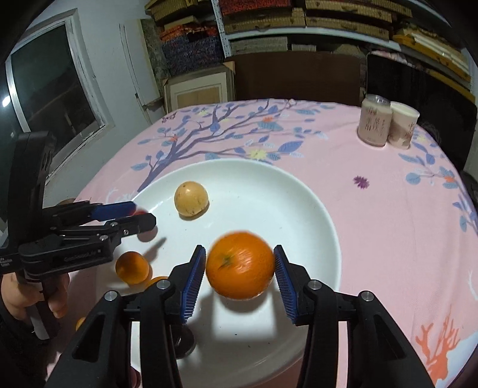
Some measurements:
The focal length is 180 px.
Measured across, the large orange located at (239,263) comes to 1.5 in.
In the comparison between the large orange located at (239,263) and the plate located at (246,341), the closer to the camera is the large orange.
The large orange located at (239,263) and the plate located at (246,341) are 3.4 in apart.
